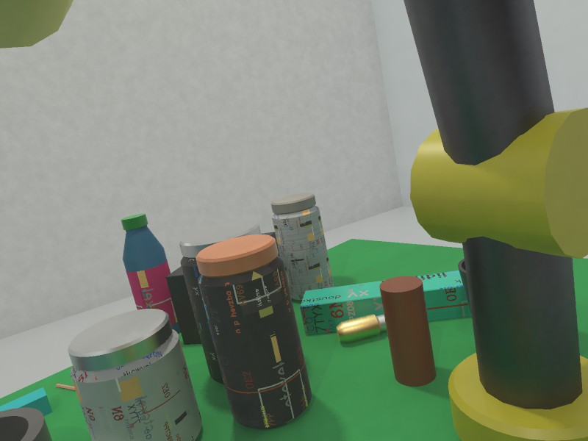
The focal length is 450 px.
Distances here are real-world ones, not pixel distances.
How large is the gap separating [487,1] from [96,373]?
326 mm

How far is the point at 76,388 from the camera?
1.064 ft

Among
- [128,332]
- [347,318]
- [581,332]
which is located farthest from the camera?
[347,318]

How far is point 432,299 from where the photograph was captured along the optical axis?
1.532ft

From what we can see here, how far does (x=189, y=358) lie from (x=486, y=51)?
0.425 meters

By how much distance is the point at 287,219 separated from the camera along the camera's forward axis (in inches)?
22.21

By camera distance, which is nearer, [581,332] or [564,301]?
[564,301]

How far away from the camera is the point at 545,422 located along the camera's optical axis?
0.257 metres

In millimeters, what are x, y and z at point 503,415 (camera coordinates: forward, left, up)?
(269, -125, -117)

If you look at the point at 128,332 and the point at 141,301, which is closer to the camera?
the point at 128,332

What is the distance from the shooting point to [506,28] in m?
0.214

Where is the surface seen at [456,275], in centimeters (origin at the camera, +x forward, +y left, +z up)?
(48.9, -17.6, -6.0)

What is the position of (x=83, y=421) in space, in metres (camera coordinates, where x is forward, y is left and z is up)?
(0.419, 0.196, -0.188)

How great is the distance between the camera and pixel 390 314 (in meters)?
0.364

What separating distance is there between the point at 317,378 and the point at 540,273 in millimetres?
230

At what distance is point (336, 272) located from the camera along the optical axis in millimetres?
684

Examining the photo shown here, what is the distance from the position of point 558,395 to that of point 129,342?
0.276 meters

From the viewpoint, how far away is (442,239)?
0.292 metres

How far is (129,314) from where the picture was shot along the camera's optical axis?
371 mm

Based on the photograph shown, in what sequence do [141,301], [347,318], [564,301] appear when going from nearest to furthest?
1. [564,301]
2. [347,318]
3. [141,301]

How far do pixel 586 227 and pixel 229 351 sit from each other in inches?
9.69

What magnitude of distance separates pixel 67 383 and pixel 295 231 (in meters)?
0.313

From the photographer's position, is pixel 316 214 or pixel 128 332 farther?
pixel 316 214
